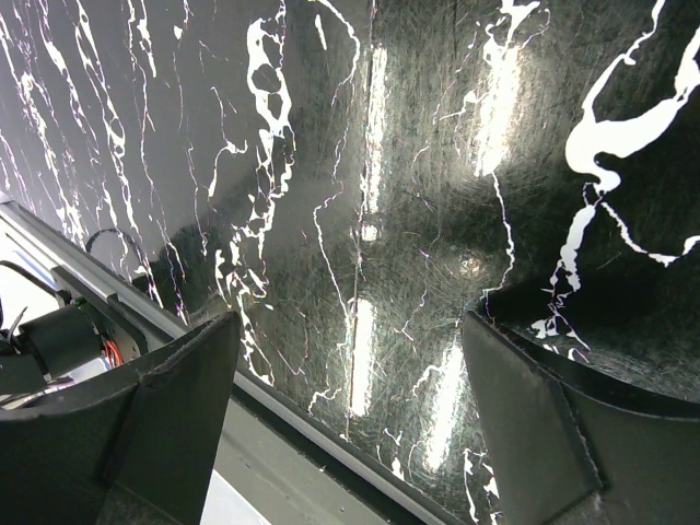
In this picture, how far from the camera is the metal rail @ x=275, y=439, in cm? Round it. 29 cm or so.
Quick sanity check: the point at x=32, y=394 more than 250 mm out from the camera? Yes.
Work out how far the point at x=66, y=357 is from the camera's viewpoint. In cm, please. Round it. I'd say 41 cm.
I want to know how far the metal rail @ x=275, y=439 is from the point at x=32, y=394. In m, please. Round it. The distance is about 0.26 m.
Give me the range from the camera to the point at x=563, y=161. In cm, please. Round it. It's about 11 cm away.
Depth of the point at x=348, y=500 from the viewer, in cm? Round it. 26 cm from the camera.
